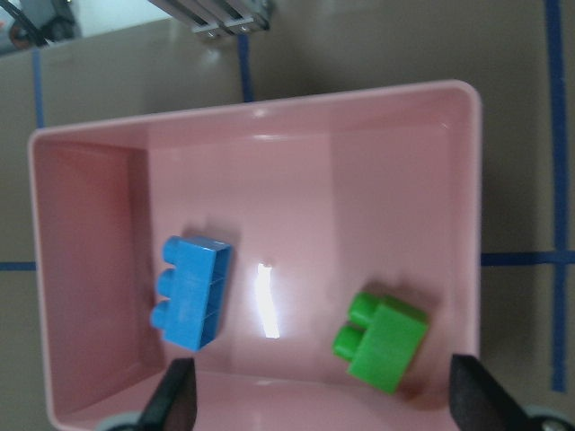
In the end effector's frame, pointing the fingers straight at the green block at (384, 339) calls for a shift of 0.060 m right and 0.055 m down.
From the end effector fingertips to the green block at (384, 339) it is 0.175 m.
